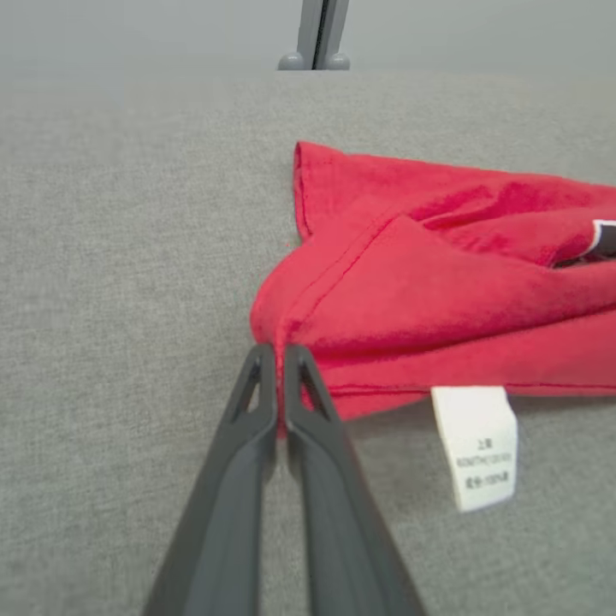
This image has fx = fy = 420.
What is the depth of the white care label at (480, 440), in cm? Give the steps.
Physical span ~ 3.1 cm
Edge pixels: (468, 387), (496, 503)
Span in the image = sqrt((496 - 468)**2 + (503 - 387)**2) = 119 px
Depth = focal length * physical span / span in the image = 420 * 3.1 / 119 = 10.9 cm
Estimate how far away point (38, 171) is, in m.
0.22
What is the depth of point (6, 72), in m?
0.53
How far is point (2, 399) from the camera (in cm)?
15.0
